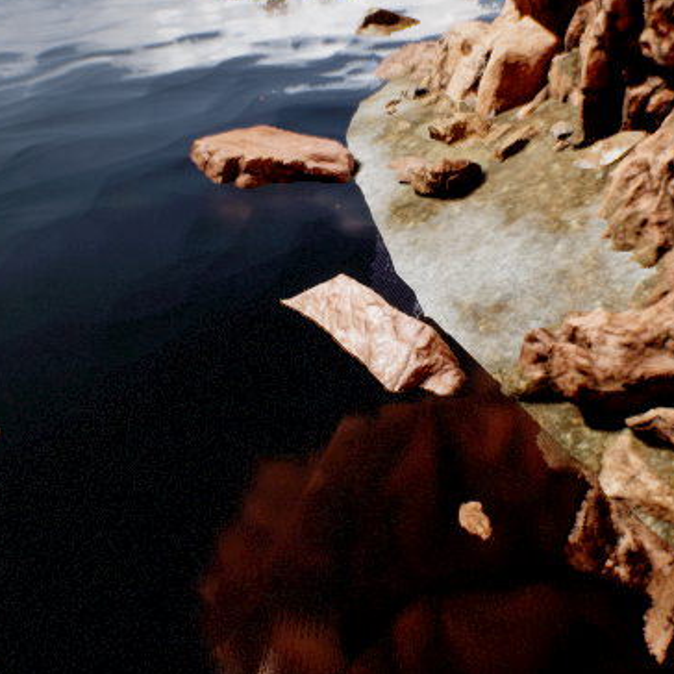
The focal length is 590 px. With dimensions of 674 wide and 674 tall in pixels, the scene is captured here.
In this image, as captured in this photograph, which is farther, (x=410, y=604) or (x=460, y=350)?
(x=460, y=350)

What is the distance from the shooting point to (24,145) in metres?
19.9

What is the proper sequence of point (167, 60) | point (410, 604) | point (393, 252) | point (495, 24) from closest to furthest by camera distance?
point (410, 604)
point (393, 252)
point (495, 24)
point (167, 60)

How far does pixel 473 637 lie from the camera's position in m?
6.84

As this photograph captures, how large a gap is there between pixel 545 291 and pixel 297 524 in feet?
18.7

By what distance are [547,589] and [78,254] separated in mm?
11856

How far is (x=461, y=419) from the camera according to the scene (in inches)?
365

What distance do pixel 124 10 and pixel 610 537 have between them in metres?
46.0

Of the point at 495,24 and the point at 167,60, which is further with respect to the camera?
the point at 167,60

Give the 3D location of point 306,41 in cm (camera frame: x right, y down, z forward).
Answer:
(-160, -1619, 3095)

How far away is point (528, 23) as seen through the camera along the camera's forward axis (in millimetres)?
15416

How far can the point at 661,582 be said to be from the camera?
23.3 ft

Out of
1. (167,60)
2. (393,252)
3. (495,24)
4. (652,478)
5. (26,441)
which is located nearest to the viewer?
(652,478)

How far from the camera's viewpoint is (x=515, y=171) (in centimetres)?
1297

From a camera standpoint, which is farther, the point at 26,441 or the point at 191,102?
the point at 191,102

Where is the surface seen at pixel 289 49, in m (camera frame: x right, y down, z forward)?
(-2.39, -15.11, 29.74)

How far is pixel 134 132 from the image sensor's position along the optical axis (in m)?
20.5

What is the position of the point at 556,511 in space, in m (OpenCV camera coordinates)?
(2.94, 2.28, 7.93)

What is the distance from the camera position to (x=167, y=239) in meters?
14.3

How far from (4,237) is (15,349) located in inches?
191

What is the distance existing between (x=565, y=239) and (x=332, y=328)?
4697 millimetres

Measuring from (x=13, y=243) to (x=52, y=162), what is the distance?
523 cm

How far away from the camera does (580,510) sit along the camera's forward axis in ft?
26.0
